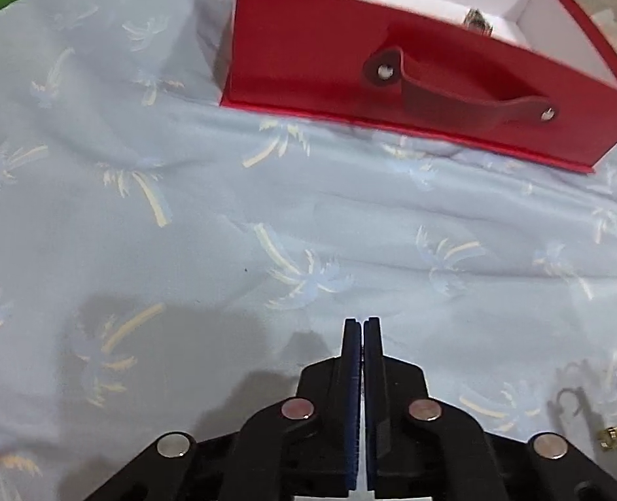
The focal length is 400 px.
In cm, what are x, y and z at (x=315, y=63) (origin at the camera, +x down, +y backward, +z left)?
(-11.2, -22.4, -0.2)

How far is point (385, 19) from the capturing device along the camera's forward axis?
0.631 feet

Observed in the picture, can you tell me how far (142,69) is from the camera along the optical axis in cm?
25.3

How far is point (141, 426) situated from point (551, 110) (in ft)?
1.020

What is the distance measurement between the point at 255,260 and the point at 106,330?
0.253 feet

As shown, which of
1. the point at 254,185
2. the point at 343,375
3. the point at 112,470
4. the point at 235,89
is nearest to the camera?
the point at 343,375

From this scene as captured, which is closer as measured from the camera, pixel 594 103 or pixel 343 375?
pixel 343 375

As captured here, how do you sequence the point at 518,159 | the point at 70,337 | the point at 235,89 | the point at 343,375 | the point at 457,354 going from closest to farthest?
1. the point at 343,375
2. the point at 70,337
3. the point at 457,354
4. the point at 235,89
5. the point at 518,159

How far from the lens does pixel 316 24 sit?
0.652 ft

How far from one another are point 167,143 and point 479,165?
20.9 centimetres

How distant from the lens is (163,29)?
0.905ft

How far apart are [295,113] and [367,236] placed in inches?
3.95

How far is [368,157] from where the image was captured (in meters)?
0.243

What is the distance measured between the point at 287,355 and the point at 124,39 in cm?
27.1

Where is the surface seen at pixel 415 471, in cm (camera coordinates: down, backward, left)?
(4.2, -6.6, -1.9)

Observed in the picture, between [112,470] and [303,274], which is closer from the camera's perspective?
[112,470]

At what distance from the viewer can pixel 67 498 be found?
0.112 metres

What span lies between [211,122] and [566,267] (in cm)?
25.0

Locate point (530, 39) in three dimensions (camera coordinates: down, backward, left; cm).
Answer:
(-25.1, -37.7, -25.8)

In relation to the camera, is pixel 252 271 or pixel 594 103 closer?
pixel 252 271

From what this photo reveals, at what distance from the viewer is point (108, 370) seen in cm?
14.7

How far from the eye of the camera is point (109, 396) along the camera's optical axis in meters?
0.141

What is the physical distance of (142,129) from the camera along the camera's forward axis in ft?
0.714
